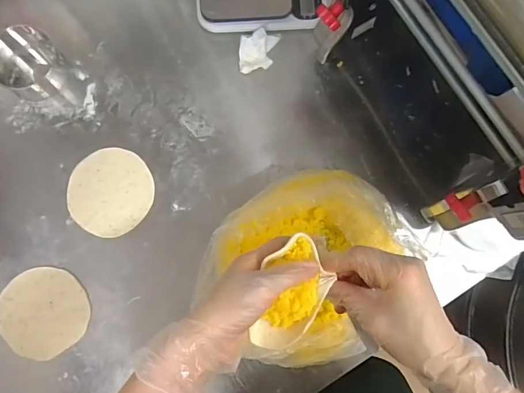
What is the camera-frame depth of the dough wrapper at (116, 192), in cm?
57.9
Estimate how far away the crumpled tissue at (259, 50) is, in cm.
60.4
